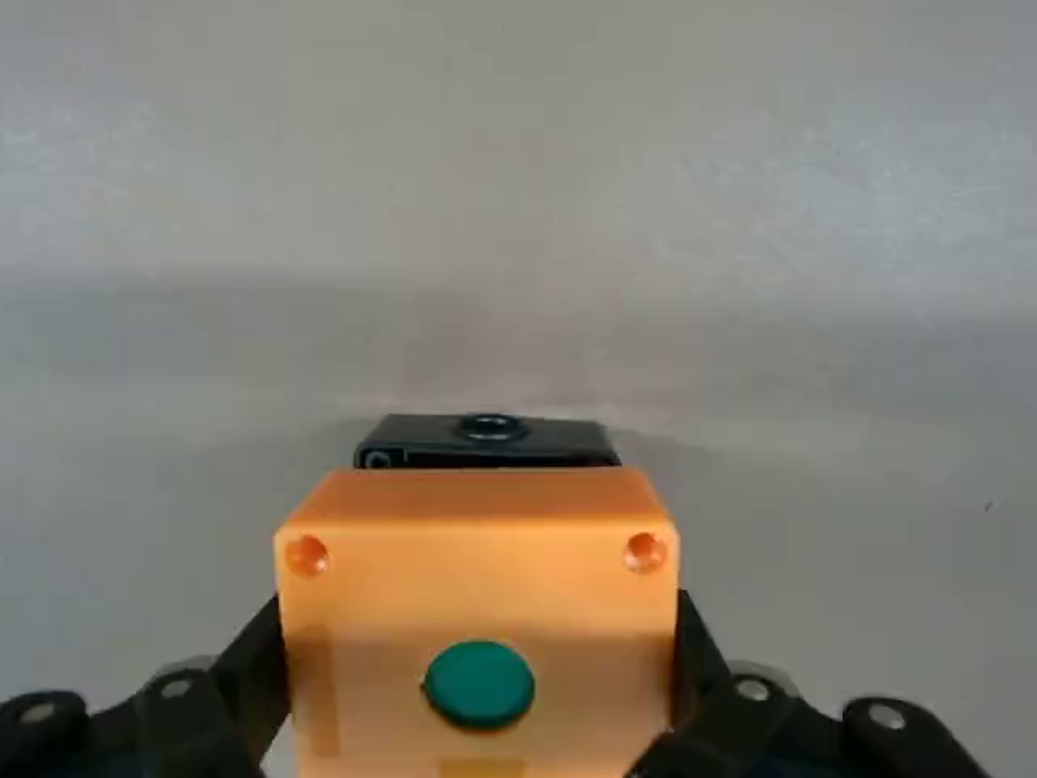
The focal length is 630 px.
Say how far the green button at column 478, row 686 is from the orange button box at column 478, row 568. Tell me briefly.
About 24 millimetres, straight-line.

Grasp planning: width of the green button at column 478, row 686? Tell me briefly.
roughly 20 millimetres

